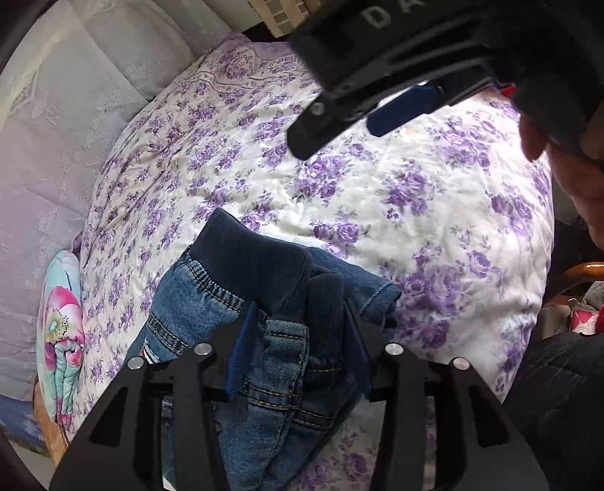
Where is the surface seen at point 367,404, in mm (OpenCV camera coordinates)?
(43, 98, 117)

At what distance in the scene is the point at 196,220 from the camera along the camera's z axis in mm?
300

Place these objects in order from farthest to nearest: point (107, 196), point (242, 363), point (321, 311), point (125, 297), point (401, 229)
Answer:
point (107, 196) → point (125, 297) → point (401, 229) → point (321, 311) → point (242, 363)

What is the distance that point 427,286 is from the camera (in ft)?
0.449

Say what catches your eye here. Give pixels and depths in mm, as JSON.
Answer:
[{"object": "dark ribbed waistband", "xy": [261, 260], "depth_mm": 120}, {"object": "flowered bedspread", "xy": [377, 196], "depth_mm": 192}]

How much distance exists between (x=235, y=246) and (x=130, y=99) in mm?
770

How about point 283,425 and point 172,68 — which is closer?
point 283,425

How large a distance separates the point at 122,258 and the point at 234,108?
43.6 centimetres

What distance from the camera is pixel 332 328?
10.4 cm

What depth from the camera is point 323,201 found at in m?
0.219

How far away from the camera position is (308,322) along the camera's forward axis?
10.6 centimetres

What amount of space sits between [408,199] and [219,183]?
263mm

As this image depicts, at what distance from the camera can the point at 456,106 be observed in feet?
0.613

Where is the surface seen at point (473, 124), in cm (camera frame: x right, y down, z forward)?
(18.4, -13.1, 16.8)

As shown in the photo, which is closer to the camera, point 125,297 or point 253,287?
point 253,287

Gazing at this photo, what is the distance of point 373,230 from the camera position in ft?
0.592

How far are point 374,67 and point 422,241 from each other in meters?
0.139

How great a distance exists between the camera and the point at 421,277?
142mm
